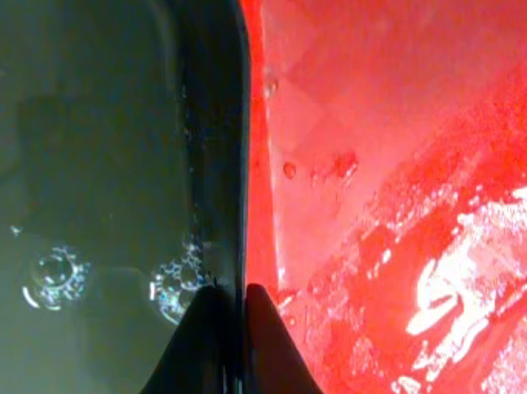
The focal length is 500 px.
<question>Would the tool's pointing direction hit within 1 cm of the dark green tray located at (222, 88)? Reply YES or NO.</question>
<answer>NO.</answer>
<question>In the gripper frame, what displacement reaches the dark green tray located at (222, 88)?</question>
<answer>0.2 cm left, 3.6 cm up, 2.4 cm forward.</answer>
